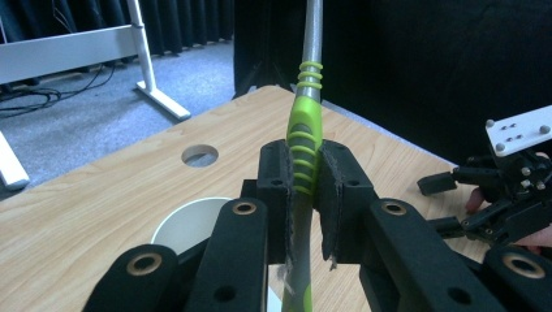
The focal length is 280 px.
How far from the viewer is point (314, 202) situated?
9.9 cm

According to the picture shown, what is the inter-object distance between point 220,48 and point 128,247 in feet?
7.723

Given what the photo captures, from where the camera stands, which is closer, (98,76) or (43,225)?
(43,225)

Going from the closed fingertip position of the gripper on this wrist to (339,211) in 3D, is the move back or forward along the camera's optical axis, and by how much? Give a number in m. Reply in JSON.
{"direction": "back", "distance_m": 0.035}

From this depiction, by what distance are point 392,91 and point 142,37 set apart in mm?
1283

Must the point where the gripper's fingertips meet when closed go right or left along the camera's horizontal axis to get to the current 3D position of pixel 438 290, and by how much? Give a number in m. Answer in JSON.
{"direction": "right", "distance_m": 0.019}

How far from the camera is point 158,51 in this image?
2.113 m

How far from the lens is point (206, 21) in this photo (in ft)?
7.585

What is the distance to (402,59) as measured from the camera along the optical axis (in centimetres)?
116.2

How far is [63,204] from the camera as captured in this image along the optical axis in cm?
30.9

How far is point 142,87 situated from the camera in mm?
1671

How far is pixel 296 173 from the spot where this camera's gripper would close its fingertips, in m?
0.016

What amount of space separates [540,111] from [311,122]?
28.8 centimetres

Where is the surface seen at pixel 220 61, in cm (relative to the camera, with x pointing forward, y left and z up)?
(215.8, 42.3, 72.5)

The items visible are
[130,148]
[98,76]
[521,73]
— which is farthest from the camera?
[98,76]

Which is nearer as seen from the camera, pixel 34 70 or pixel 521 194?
pixel 521 194

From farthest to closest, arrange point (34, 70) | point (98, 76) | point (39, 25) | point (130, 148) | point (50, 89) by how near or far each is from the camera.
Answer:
1. point (98, 76)
2. point (50, 89)
3. point (39, 25)
4. point (34, 70)
5. point (130, 148)

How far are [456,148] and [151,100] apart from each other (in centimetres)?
157.6

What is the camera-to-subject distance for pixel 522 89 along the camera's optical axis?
93.2 centimetres

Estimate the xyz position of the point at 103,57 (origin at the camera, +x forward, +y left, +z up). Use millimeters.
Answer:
(1440, 886, 507)

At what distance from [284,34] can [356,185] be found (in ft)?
4.652

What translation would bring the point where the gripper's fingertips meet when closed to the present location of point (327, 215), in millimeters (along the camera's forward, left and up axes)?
(-28, -6, -10)

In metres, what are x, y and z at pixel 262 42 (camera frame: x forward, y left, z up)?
(1.371, 0.067, 0.556)

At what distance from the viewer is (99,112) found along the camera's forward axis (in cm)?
151.5

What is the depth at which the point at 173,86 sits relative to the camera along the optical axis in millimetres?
1788

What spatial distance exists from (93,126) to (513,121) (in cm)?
163.1

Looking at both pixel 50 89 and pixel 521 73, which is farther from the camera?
pixel 50 89
